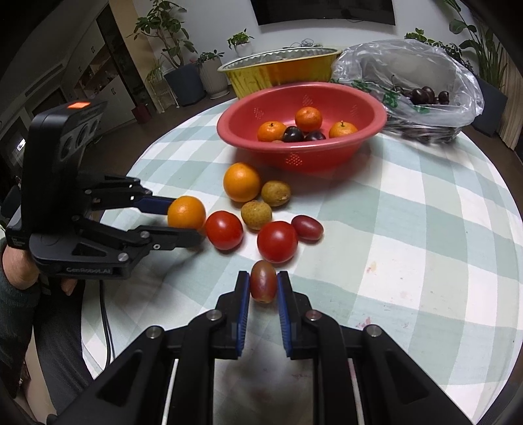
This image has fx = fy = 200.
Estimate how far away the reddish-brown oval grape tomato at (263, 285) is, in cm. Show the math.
Physical size ~ 2.8 cm
Opposite edges: (263, 260), (263, 303)
Apparent size = 303 - 260 = 43 px
Depth = focal length * physical size / apparent size = 200 * 2.8 / 43 = 13.0 cm
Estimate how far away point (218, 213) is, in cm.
16.6
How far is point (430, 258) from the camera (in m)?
0.124
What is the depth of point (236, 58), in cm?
158.7
